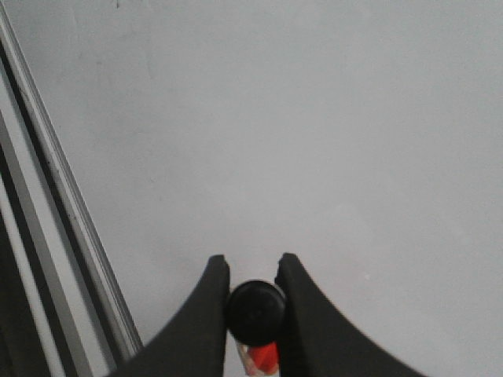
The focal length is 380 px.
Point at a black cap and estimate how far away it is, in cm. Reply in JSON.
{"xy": [255, 304], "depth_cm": 8.7}
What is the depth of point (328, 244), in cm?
19.4
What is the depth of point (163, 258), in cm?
25.4
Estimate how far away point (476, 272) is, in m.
0.160
